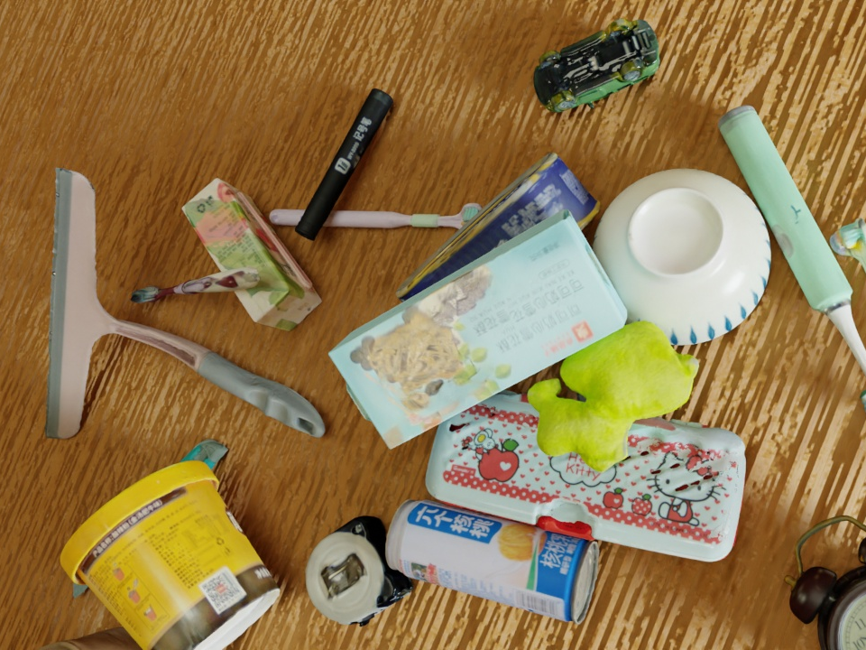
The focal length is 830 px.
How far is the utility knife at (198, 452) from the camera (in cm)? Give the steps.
Opposite edges: (73, 584), (221, 442)
Real size across the line of sight ~ 16.7 cm
Apparent size = sqrt((221 - 73)**2 + (584 - 442)**2) = 205 px
Depth = focal length * real size / apparent size = 830 * 16.7 / 205 = 67.6 cm
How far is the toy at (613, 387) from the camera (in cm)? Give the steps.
Opposite edges: (543, 452), (668, 338)
Real size across the line of sight ~ 10.3 cm
Apparent size = sqrt((668 - 543)**2 + (452 - 338)**2) = 169 px
Depth = focal length * real size / apparent size = 830 * 10.3 / 169 = 50.6 cm
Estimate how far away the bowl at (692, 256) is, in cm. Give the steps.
Opposite edges: (592, 247), (771, 247)
Real size across the line of sight ~ 11.5 cm
Apparent size = 771 - 592 = 179 px
Depth = focal length * real size / apparent size = 830 * 11.5 / 179 = 53.3 cm
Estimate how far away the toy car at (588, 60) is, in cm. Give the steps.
Opposite edges: (536, 94), (656, 37)
Real size across the line of sight ~ 9.5 cm
Apparent size = sqrt((656 - 536)**2 + (94 - 37)**2) = 133 px
Depth = focal length * real size / apparent size = 830 * 9.5 / 133 = 59.3 cm
